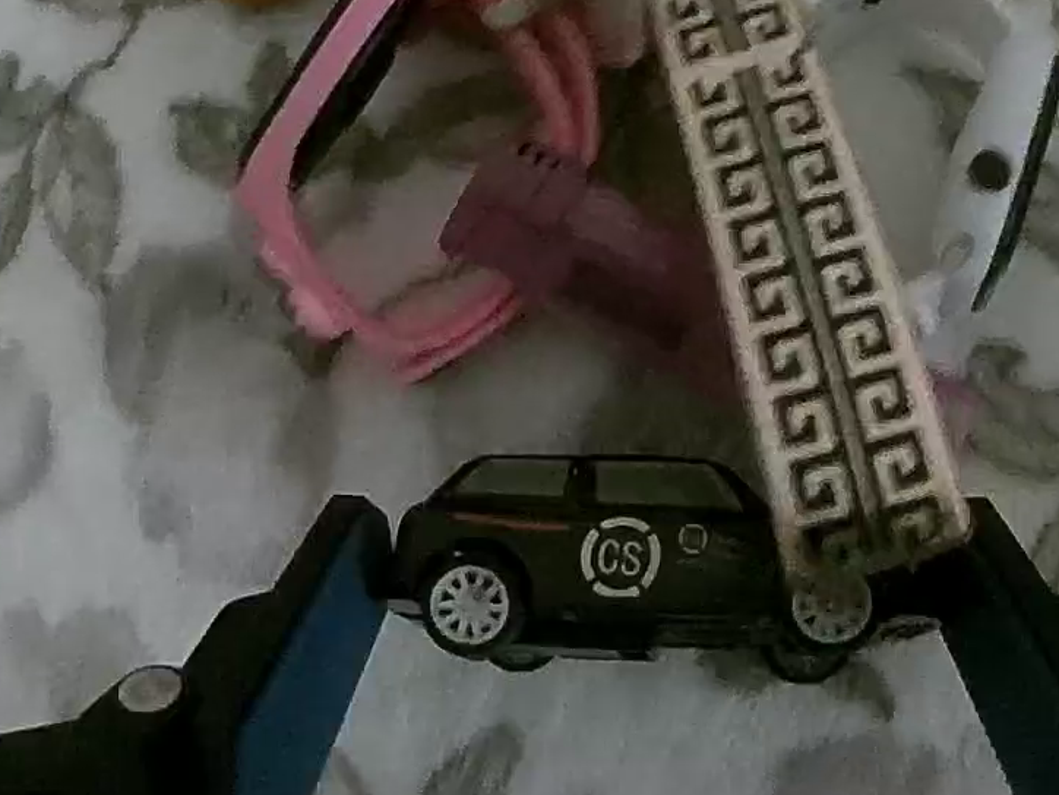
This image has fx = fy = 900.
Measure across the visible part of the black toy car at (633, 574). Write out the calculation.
Actual size ≈ 2.5 cm
Edge pixels: (630, 656), (638, 457)
Size in the image = √((638 − 630)² + (656 − 457)²) = 199 px
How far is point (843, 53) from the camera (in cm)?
14.7
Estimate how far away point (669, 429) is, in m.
0.136
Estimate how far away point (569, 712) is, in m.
0.127
